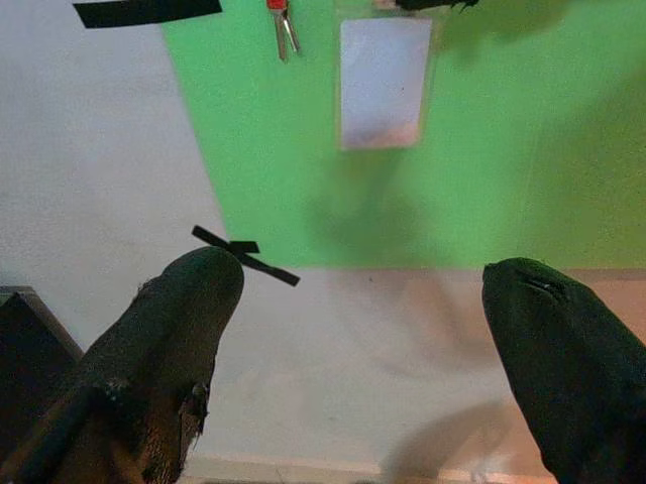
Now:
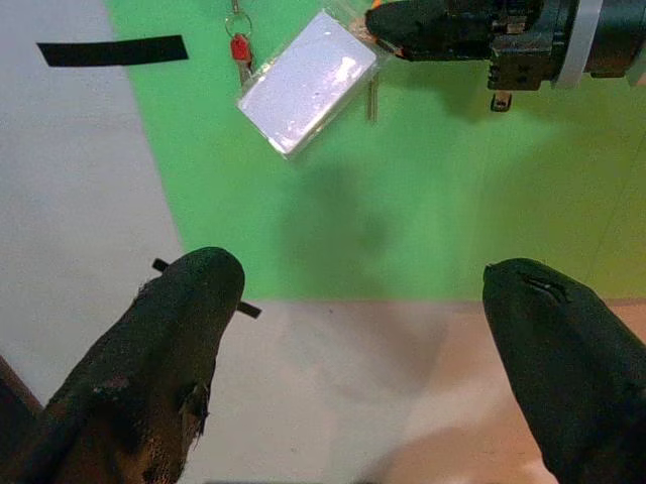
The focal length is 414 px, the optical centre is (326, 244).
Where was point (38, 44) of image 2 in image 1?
[74, 5]
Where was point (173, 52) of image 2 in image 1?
[206, 5]
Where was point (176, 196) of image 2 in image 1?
[213, 160]
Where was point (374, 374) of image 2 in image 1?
[413, 346]
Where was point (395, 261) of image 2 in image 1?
[438, 229]
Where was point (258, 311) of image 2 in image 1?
[297, 278]
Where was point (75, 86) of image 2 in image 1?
[111, 46]
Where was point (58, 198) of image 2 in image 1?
[99, 163]
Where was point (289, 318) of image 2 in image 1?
[326, 286]
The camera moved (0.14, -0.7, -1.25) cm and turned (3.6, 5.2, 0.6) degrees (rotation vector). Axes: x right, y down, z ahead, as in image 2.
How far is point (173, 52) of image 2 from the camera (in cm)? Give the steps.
In image 1: (206, 5)
Lens distortion: small
With the camera's turn undone = (206, 5) rotated by (-3.6, -5.2, -0.6) degrees = (167, 33)
Parallax in y = 33 - 52 = -19 px
Pixels from centre = 33 - 244 = -211 px
Depth = (focal length * move down - pixels from centre * move ahead) / parallax = (414 * (-0.7) - (-211) * (-1.25)) / (-19) = (-289.8 - 263.75) / (-19) = -553.55 / (-19) = 29.1 cm
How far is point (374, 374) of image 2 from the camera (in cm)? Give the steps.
In image 1: (413, 346)
Lens distortion: small
With the camera's turn undone = (413, 346) rotated by (-3.6, -5.2, -0.6) degrees = (377, 372)
Parallax in x = 377 - 374 = 3 px, too small to triangulate
Depth ≈ 50.7 cm
